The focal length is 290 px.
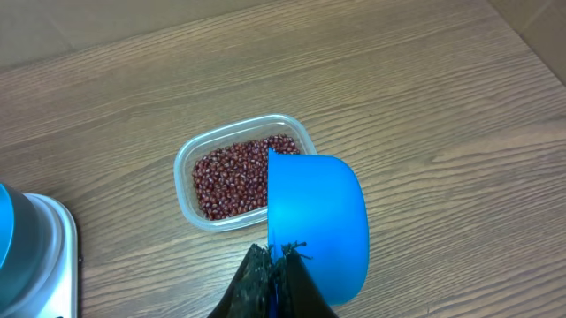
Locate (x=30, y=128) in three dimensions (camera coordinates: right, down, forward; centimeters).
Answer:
(-38.2, -4.4, 43.4)

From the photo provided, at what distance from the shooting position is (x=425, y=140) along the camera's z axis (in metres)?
0.406

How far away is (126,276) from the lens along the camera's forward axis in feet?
1.135

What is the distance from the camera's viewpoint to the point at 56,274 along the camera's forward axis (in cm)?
32.7

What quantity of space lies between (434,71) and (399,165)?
0.589ft

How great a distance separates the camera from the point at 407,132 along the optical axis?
41.2 cm

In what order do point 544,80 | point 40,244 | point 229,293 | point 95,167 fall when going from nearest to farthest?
point 229,293, point 40,244, point 95,167, point 544,80

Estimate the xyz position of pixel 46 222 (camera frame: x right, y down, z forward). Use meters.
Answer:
(-0.271, 0.075, 0.329)

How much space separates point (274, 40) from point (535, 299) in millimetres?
498

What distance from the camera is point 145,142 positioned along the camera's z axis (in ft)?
1.372

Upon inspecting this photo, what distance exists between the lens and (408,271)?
0.338 meters

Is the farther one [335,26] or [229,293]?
[335,26]

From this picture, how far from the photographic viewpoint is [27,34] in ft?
1.477

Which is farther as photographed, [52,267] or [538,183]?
[538,183]

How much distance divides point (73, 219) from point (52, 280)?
0.072 metres

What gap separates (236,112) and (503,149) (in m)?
0.383

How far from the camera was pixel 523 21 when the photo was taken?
46.9cm
